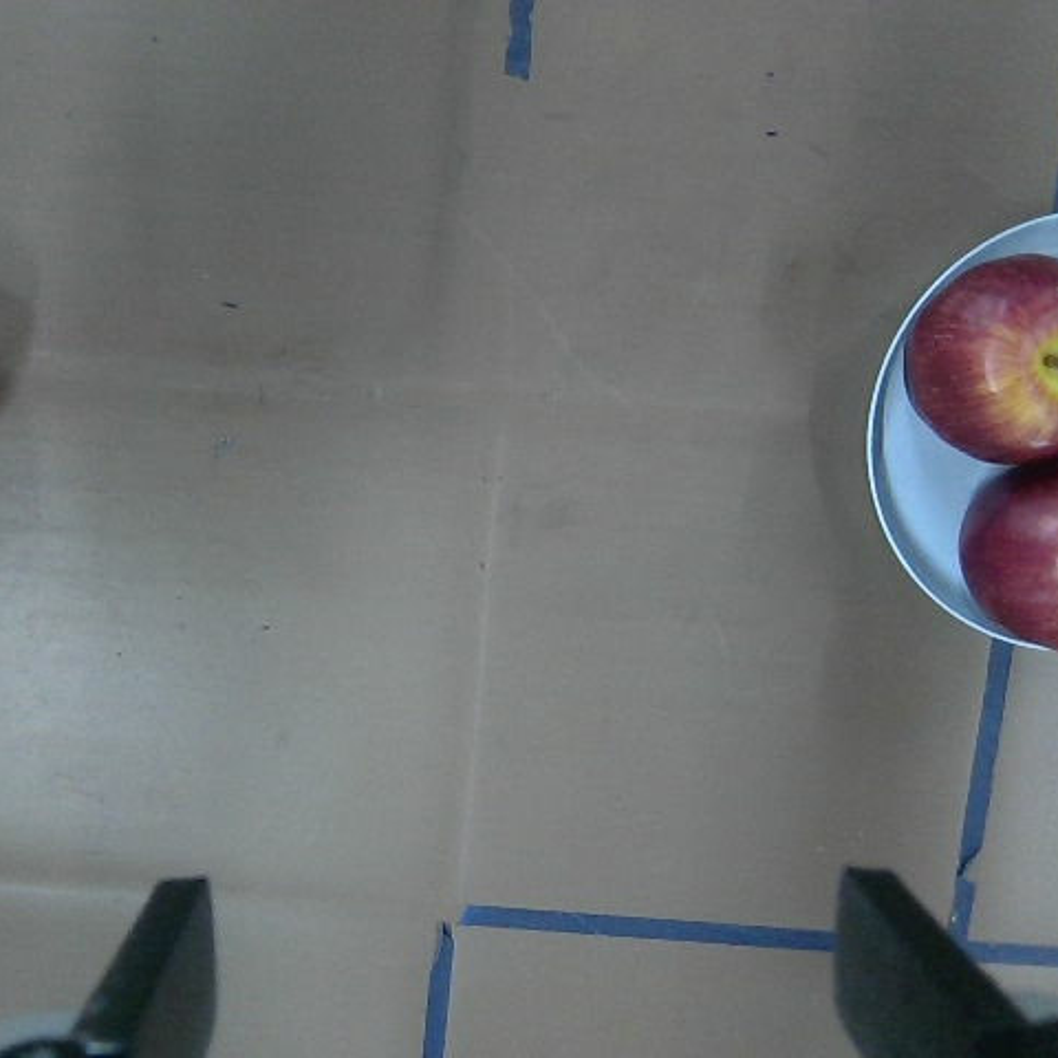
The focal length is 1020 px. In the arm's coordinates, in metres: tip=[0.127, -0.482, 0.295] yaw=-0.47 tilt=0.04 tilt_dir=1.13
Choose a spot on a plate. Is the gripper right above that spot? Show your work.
Plate: at (926, 483)
Spot straight below the gripper: (477, 623)
Gap right in the picture ≈ 0.192 m
Gap up in the picture ≈ 0.057 m
Picture right, in the arm's axes = (cos(yaw), sin(yaw)) = (cos(-0.47), sin(-0.47)) = (0.892, -0.453)
Picture up, in the arm's axes = (-sin(yaw), cos(yaw)) = (0.453, 0.892)
Move = gap right × picture right + gap up × picture up = 0.192 × (0.892, -0.453) + 0.057 × (0.453, 0.892) = (0.197, -0.036) m
Target = tip + move = (0.127, -0.482) + (0.197, -0.036) = (0.324, -0.518) m
Distance to move = √(0.197² + (-0.036)²) = 0.200 m
Lined up (within 0.02 m)? 0.200 ≥ 0.02, so no
